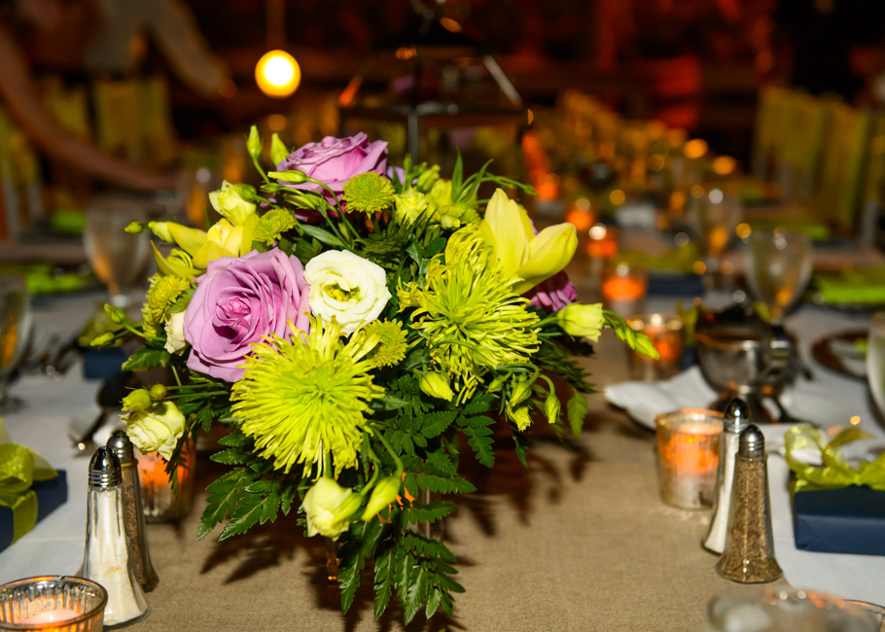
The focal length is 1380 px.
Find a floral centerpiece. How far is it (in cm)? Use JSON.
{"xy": [359, 349], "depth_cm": 79.4}
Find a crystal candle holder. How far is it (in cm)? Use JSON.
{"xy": [689, 457], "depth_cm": 103.1}
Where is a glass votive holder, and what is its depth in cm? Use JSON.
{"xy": [786, 611], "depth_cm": 66.2}
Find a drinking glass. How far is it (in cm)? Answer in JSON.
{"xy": [116, 245], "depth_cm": 149.2}
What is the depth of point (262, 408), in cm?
77.1
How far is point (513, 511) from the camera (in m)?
1.030
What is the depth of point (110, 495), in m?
0.864
